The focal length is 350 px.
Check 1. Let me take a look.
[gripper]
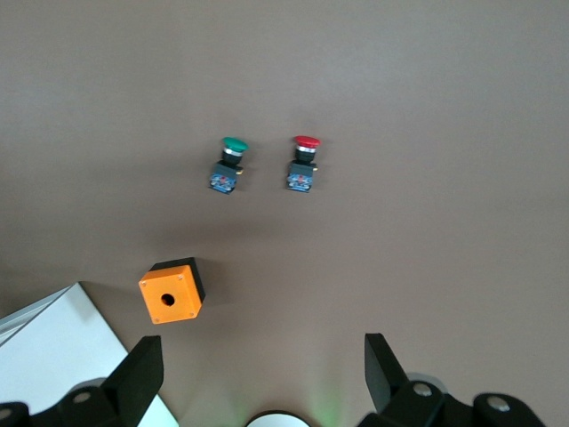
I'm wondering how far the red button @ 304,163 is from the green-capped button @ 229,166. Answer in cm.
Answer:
Straight line: 11.2 centimetres.
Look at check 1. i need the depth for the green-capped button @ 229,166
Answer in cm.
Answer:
Close to 51.3 centimetres.
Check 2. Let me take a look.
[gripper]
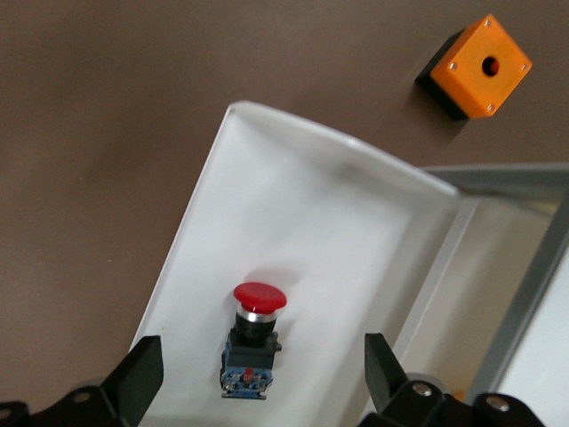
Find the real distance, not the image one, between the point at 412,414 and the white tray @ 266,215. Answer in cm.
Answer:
Around 17.8 centimetres, point to point.
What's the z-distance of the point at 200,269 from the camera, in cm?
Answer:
Depth: 25.2 centimetres.
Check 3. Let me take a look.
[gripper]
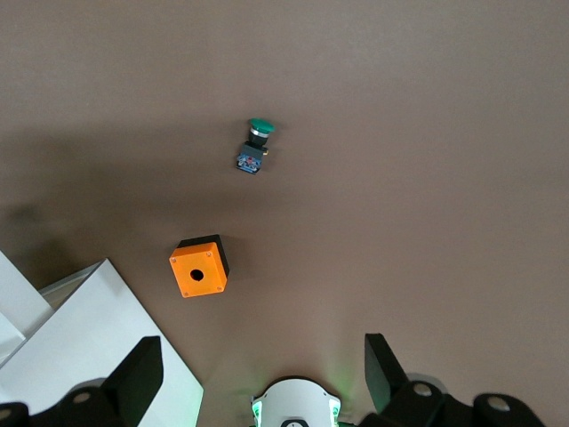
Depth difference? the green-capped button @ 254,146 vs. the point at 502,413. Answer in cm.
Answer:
Around 43.5 centimetres, I think.
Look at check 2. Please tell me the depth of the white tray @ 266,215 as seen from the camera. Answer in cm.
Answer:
I'd estimate 25.5 centimetres.
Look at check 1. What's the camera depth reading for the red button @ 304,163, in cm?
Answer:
Somewhere near 51.3 centimetres.
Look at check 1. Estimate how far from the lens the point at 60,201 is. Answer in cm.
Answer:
Roughly 55.2 centimetres.
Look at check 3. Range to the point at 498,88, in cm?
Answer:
Approximately 50.6 centimetres.
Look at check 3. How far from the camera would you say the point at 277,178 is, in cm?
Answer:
I'd say 56.3 centimetres.
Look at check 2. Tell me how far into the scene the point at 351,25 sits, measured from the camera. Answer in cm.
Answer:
The camera is 39.4 centimetres from the point at 351,25.
